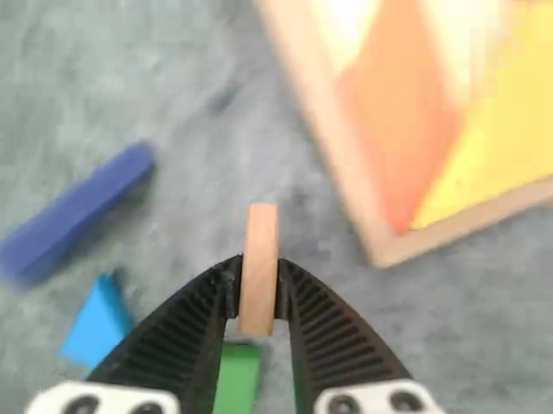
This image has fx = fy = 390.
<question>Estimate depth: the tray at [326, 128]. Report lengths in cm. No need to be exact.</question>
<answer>about 11 cm</answer>
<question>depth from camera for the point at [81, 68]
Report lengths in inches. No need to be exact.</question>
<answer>about 4 in</answer>
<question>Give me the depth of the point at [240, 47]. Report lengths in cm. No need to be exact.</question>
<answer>about 11 cm</answer>
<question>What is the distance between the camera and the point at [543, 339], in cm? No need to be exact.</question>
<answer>about 15 cm</answer>
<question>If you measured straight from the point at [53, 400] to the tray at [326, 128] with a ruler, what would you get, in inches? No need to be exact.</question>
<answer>about 3 in</answer>
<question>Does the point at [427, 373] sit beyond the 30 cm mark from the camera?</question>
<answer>no</answer>
